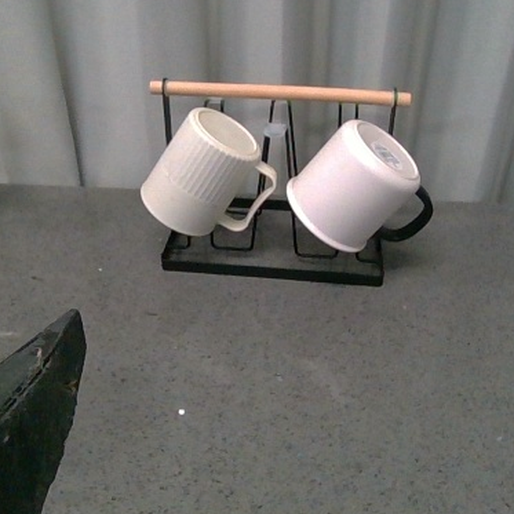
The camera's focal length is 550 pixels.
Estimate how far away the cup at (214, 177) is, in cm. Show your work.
Physical span ≈ 11.5 cm
Edges: (178, 232), (246, 130)
Span in pixels = √((246 - 178)² + (232 - 130)²) = 123 px
Distance from the camera = focal length × physical span / span in pixels = 550 × 11.5 / 123 = 51.4 cm
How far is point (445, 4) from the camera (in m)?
0.605
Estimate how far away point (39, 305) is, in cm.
51.9
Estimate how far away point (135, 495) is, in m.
0.359
